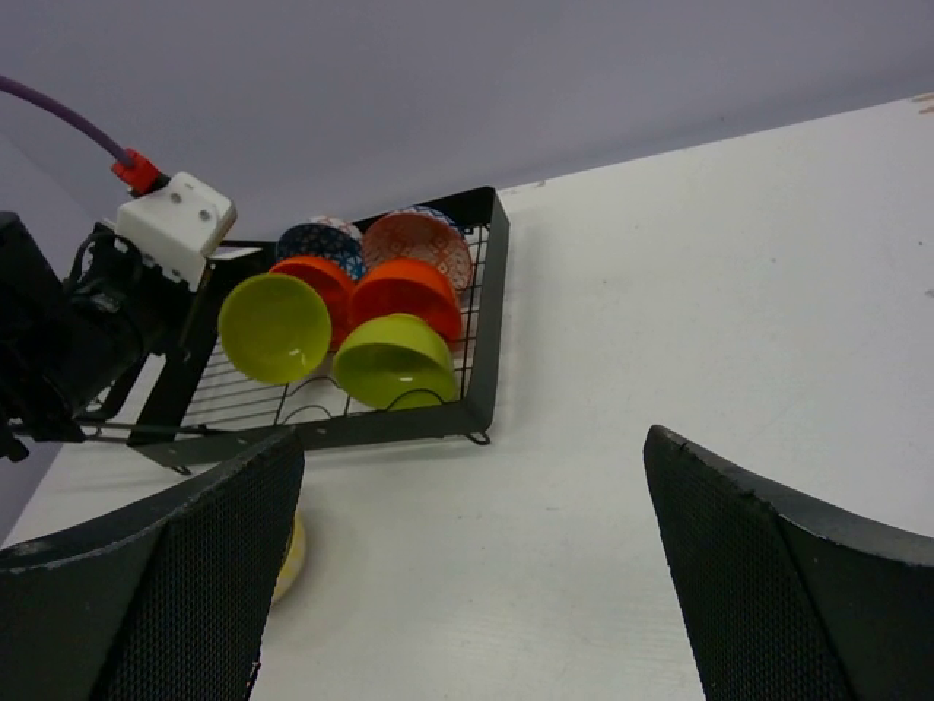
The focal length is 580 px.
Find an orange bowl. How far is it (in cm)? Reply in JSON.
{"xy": [406, 285], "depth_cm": 52.2}
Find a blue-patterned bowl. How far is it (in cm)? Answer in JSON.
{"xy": [332, 240], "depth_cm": 61.6}
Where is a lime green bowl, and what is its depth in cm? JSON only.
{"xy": [273, 322], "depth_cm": 53.9}
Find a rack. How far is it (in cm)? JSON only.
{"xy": [206, 409], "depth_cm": 68.5}
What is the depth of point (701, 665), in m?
0.114
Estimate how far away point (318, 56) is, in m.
0.642
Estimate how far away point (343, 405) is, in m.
0.599
